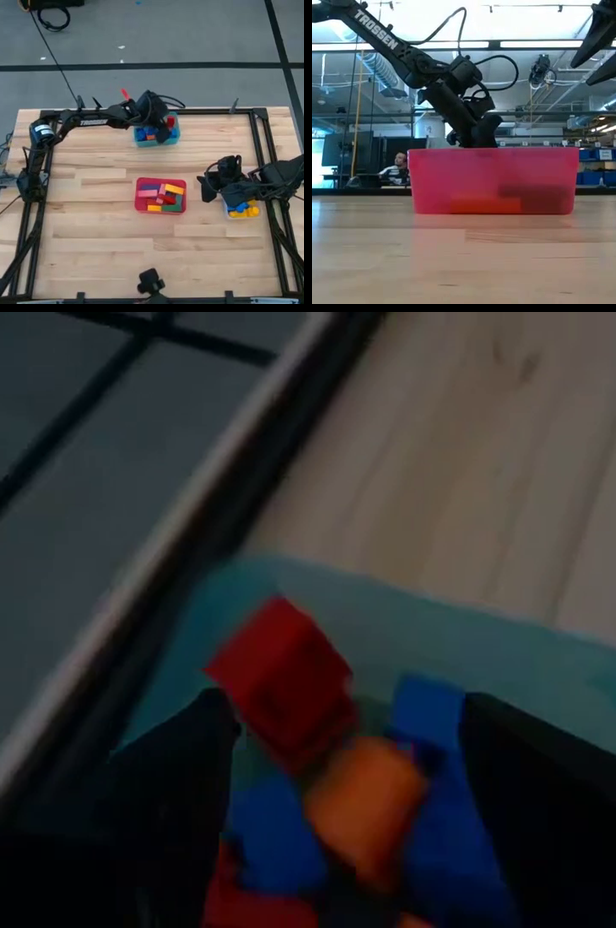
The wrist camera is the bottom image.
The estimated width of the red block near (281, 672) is 32 mm.
